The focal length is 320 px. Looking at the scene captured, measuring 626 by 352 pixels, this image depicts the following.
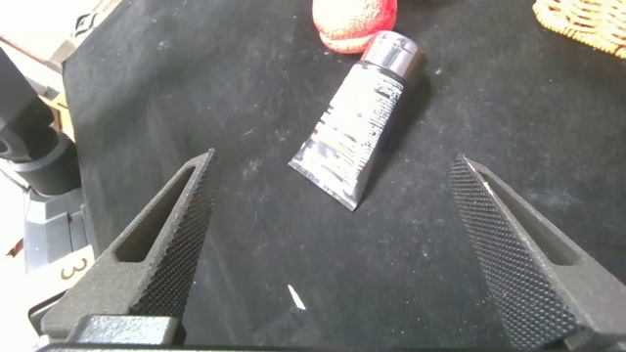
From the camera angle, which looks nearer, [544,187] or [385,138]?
[544,187]

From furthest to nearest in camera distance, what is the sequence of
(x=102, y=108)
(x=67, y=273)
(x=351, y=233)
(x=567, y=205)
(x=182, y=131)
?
(x=102, y=108)
(x=67, y=273)
(x=182, y=131)
(x=351, y=233)
(x=567, y=205)

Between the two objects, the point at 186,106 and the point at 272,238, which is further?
the point at 186,106

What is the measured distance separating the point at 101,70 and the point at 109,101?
0.10 metres

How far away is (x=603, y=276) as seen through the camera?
0.245 feet

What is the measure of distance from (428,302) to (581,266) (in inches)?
5.29

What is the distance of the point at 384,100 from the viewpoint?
0.755 ft

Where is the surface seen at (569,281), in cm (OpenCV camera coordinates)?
(6.0, 2.4, 7.3)

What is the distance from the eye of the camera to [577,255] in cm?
8.0

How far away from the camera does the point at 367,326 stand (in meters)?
0.21

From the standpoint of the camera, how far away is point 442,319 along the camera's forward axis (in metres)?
0.19

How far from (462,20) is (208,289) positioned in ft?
1.03

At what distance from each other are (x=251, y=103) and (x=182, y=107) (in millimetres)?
113

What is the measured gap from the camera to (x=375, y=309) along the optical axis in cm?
21.2

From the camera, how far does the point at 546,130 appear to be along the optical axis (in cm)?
20.4

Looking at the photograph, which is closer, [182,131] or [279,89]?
[279,89]

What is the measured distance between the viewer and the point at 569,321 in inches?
2.63

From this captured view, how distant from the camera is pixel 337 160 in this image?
0.25 meters

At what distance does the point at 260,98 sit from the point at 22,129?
33.5cm

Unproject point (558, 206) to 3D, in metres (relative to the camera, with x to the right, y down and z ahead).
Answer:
(0.146, 0.016, 0.186)

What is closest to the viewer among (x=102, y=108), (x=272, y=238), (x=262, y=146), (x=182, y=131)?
(x=272, y=238)

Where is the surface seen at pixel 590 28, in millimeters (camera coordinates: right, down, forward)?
(181, -98, 204)

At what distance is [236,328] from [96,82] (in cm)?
50.2
